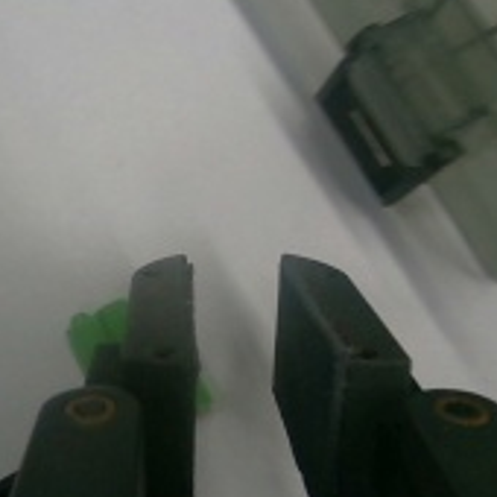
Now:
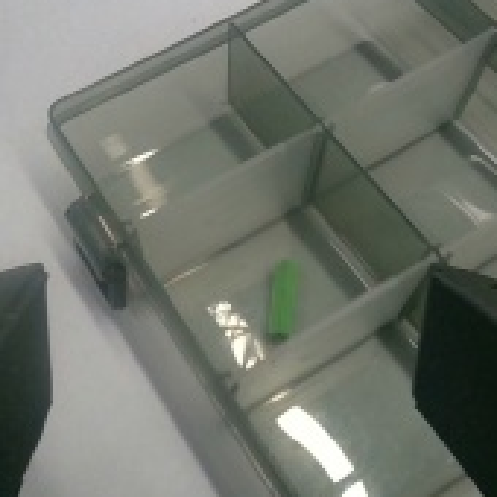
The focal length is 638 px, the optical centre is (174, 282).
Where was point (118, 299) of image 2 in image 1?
moved
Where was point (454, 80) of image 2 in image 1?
out of view
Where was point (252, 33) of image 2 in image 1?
out of view
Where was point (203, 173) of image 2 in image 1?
out of view
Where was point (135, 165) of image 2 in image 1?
out of view
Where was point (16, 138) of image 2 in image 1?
out of view
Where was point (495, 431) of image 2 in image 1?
on the gripper
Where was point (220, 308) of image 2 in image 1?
out of view
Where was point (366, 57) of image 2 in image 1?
out of view
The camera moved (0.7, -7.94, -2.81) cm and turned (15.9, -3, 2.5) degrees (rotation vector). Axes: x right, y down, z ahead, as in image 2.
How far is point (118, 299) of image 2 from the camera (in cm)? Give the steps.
In image 1: it moved, so can't triangulate
Estimated depth ~ 19.0 cm
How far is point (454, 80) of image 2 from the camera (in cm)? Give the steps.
In image 1: out of view, so can't triangulate
Estimated depth ~ 19.6 cm
